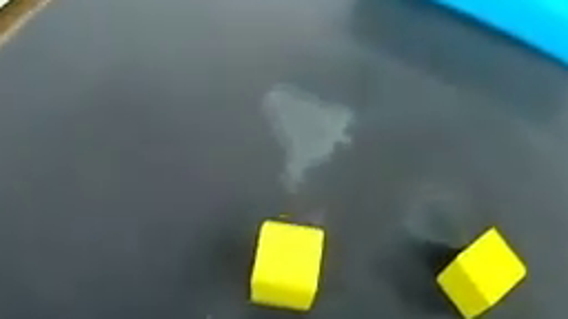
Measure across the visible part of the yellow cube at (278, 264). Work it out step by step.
Physical size: about 3.1 cm
Edges: (254, 261), (320, 271)
Apparent size = sqrt((320 - 254)^2 + (271 - 261)^2) = 67 px
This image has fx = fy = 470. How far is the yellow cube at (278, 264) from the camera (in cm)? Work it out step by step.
Distance from the camera = focal length * physical size / apparent size = 470 * 3.1 / 67 = 21.7 cm
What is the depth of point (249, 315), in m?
0.228
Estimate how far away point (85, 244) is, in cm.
24.3
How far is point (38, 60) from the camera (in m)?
0.315
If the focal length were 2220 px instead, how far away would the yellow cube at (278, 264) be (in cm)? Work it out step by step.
Distance from the camera = focal length * physical size / apparent size = 2220 * 3.1 / 67 = 102.7 cm
